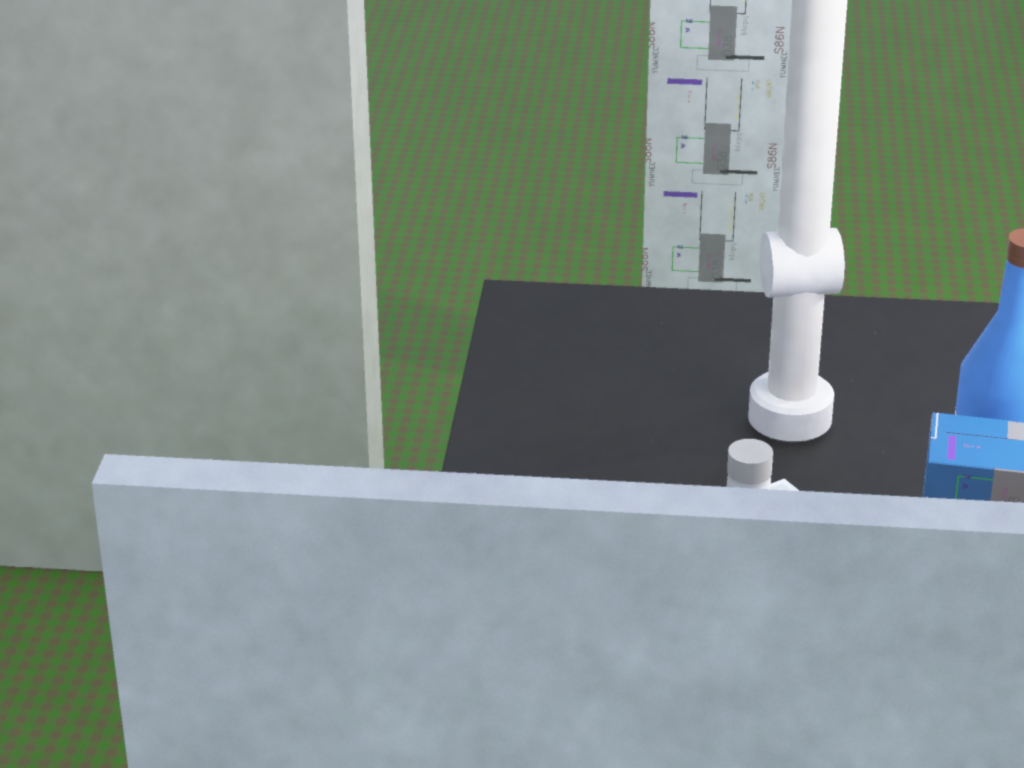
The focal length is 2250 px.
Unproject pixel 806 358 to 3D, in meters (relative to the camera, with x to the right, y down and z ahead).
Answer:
(0.250, -0.022, 1.915)

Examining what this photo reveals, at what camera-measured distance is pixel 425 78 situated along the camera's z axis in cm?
413.9

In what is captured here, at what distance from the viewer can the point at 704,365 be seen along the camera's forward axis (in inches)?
80.78

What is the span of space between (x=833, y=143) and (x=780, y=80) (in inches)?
43.13

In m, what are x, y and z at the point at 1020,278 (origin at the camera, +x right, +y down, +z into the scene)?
(0.368, -0.076, 1.631)

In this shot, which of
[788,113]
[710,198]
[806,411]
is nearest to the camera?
[788,113]

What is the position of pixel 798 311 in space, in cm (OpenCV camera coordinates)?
(24.0, -6.1, 188.8)

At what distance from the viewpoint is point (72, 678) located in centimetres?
270.4

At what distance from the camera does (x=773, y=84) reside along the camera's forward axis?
2894 mm

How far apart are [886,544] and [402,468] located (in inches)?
88.79

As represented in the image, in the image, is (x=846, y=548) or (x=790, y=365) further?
(x=790, y=365)

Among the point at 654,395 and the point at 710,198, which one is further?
the point at 710,198

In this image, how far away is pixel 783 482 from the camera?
1.870m

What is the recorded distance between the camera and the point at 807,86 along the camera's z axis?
1781mm

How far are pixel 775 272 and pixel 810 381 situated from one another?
12.1cm

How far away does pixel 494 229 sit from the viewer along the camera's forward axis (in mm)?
3649

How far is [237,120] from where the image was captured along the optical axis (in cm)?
251.1

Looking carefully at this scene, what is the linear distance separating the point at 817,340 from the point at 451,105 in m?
2.209

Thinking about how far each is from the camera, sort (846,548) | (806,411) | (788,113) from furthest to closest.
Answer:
(806,411)
(788,113)
(846,548)

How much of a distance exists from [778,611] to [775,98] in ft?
6.914

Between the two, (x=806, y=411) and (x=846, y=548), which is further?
(x=806, y=411)

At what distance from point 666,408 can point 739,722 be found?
110.6 cm

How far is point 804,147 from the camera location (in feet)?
5.934
